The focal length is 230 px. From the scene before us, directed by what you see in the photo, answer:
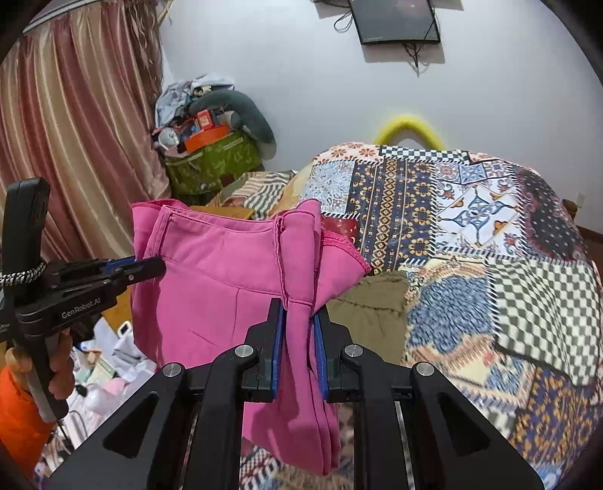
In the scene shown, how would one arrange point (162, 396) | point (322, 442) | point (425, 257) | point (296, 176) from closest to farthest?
point (162, 396) < point (322, 442) < point (425, 257) < point (296, 176)

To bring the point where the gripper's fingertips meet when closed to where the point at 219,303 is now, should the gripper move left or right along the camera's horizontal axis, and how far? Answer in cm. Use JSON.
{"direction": "left", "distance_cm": 5.6}

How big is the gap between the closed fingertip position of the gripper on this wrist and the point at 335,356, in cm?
5.3

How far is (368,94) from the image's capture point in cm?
97.6

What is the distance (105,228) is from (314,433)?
1590 mm

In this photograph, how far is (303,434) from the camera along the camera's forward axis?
96 mm

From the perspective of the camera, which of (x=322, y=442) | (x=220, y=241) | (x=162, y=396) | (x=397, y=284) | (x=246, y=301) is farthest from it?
(x=397, y=284)

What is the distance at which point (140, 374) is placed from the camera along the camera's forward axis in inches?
12.49

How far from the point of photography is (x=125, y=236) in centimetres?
123.5

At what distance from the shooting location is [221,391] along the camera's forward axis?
0.06m

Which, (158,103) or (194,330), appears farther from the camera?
(158,103)

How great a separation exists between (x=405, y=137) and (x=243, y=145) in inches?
39.18

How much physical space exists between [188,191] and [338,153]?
1285mm

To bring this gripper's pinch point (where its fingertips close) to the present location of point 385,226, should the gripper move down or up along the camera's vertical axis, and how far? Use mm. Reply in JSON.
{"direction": "up", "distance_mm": 83}

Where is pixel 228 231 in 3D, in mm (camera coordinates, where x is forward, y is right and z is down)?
(177, -52, -14)

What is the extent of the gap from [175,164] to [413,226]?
1517 mm

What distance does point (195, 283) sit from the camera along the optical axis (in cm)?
17.6

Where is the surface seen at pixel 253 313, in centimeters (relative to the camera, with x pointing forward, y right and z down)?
(14.5, -2.7, 4.1)

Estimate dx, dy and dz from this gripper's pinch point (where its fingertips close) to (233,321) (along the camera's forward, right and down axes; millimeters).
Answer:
(21, -43, 12)

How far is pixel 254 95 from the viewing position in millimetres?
1264

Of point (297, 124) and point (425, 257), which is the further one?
point (297, 124)

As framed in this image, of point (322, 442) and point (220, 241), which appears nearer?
point (322, 442)

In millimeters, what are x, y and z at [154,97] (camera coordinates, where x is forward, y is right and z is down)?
(1287, -1104, -1202)

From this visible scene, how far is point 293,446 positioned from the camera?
0.308ft

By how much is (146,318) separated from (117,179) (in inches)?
59.36

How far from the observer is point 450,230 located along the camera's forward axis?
361 millimetres

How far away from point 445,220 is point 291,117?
1.22 m
